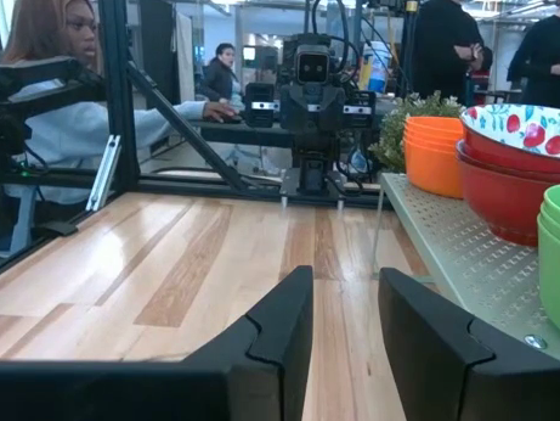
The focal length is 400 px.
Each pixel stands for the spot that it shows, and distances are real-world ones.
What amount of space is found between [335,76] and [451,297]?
43.3 centimetres

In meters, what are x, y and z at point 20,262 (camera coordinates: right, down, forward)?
(-0.302, 0.060, 0.478)

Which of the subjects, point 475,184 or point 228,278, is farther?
point 228,278

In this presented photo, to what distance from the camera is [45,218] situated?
62.8 cm

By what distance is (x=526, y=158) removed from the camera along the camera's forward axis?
0.232 metres

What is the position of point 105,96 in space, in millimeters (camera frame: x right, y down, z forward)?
(-325, -212, 759)

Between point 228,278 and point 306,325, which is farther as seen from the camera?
point 228,278

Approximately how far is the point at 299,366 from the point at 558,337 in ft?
0.553

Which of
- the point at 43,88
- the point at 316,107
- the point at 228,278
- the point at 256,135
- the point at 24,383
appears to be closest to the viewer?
the point at 24,383

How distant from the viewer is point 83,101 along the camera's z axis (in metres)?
0.749

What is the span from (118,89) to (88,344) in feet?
1.743

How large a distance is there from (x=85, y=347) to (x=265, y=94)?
0.396m

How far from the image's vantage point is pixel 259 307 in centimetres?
8.0

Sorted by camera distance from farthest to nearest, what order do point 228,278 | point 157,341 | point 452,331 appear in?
point 228,278, point 157,341, point 452,331

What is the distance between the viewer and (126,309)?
40.1 cm

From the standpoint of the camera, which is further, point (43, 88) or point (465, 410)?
point (43, 88)

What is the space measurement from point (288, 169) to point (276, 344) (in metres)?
0.738

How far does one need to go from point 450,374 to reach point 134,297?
1.326 feet

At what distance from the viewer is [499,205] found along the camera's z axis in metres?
0.258

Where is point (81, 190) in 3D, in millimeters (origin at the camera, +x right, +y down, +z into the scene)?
(-370, -37, 765)

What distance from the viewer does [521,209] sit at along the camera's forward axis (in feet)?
0.817

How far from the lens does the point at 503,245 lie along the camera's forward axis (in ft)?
0.903

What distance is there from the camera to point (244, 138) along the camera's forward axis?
129.5 centimetres
